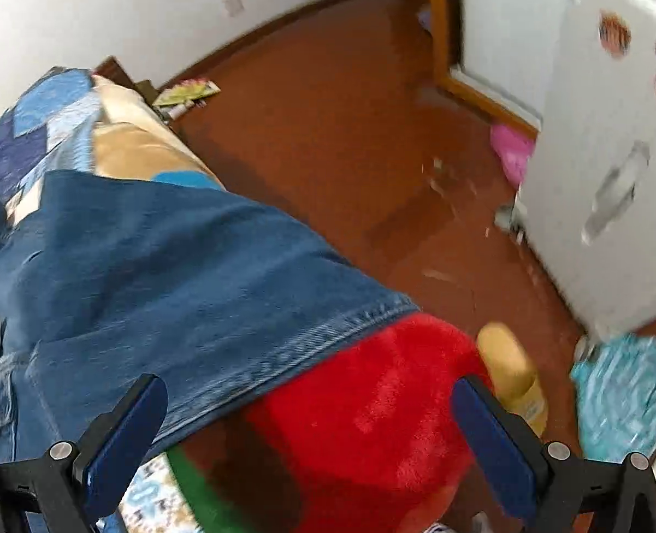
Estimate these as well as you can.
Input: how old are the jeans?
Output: Can't tell the age of the jeans from a photo.
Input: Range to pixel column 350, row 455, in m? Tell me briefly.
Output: Maybe 0.120 meters.
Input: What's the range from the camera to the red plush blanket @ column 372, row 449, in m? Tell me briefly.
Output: About 0.122 meters.
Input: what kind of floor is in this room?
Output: smooth reddish-brown floor
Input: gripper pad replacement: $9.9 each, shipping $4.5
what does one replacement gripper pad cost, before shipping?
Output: One replacement gripper pad costs $9.9.
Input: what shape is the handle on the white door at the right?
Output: It's an elongated bar shape, like a long narrow loop.
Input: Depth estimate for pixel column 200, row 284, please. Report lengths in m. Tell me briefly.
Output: Approximately 0.177 meters.
